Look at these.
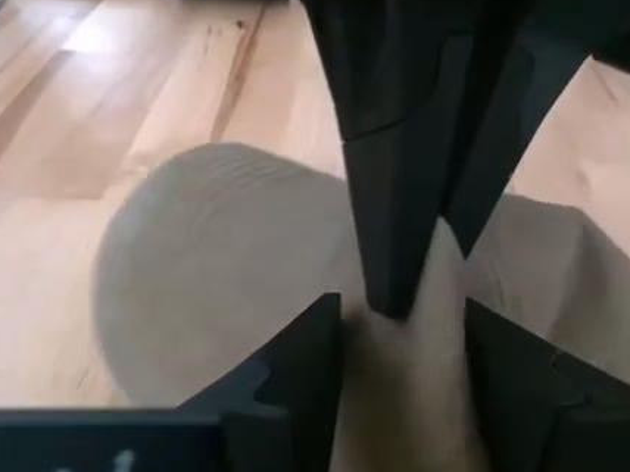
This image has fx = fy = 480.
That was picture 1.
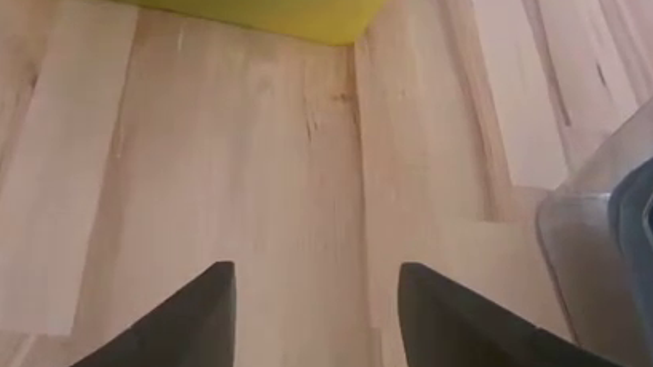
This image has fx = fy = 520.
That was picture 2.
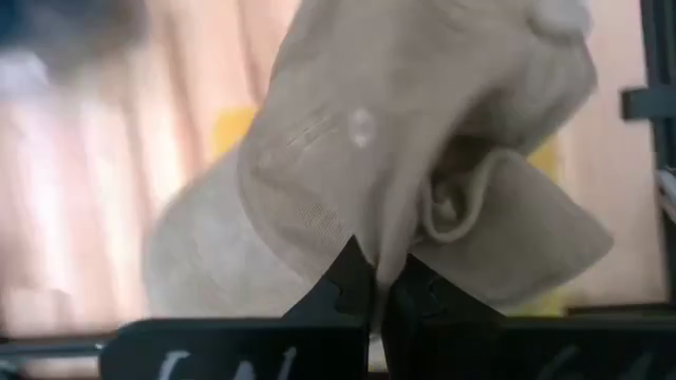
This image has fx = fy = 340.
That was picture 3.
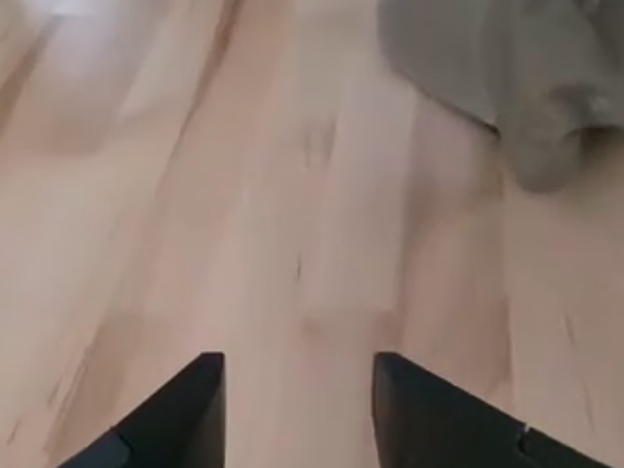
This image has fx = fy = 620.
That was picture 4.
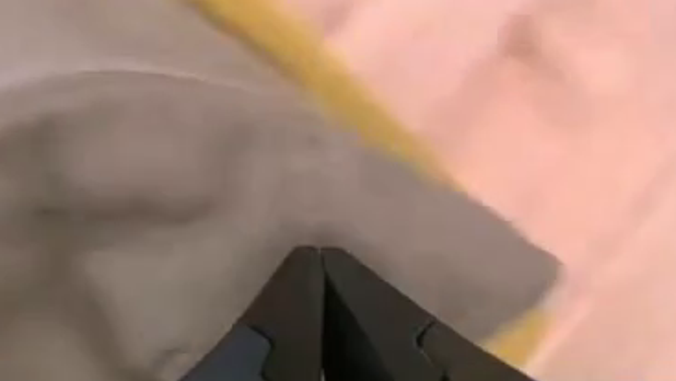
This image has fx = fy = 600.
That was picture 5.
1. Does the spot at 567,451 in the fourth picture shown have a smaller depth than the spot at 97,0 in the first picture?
Yes.
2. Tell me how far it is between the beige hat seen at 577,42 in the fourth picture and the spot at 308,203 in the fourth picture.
Around 15.2 centimeters.
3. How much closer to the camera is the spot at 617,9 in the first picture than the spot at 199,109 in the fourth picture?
31.0 centimeters.
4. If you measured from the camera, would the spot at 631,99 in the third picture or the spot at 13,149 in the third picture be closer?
The spot at 631,99 in the third picture.
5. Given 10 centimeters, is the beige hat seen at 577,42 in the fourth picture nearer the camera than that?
No.
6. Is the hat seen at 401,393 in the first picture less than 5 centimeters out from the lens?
No.
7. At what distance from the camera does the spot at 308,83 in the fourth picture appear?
Around 40.8 centimeters.
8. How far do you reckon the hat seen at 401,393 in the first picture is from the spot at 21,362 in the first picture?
Around 18.0 centimeters.
